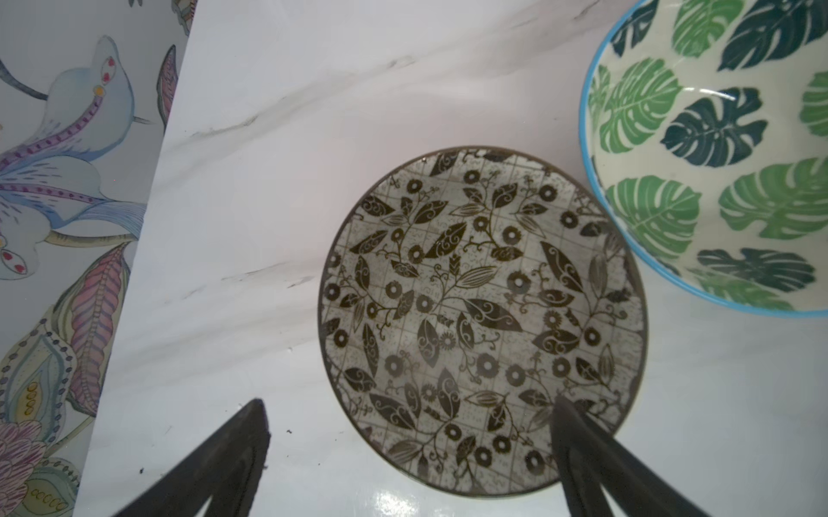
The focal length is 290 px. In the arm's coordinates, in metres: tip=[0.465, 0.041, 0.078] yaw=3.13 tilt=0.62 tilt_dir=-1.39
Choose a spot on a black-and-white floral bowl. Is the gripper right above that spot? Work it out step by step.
Black-and-white floral bowl: pixel (481, 313)
Where the gripper would land: (424, 377)
Gap right in the picture: about 0.030 m
Gap up in the picture: about 0.028 m
Picture right, in the arm's axes = (cos(yaw), sin(yaw)) = (cos(3.13), sin(3.13)) = (-1.000, 0.012)
Picture up, in the arm's axes = (-sin(yaw), cos(yaw)) = (-0.012, -1.000)
Move = gap right * picture right + gap up * picture up = 0.030 * (-1.000, 0.012) + 0.028 * (-0.012, -1.000) = (-0.030, -0.028) m
Target = tip + move = (0.465, 0.041) + (-0.030, -0.028) = (0.435, 0.013) m
Length of the move = sqrt((-0.030)^2 + (-0.028)^2) = 0.041 m
Lined up (within 0.02 m)? 0.041 >= 0.02, so no
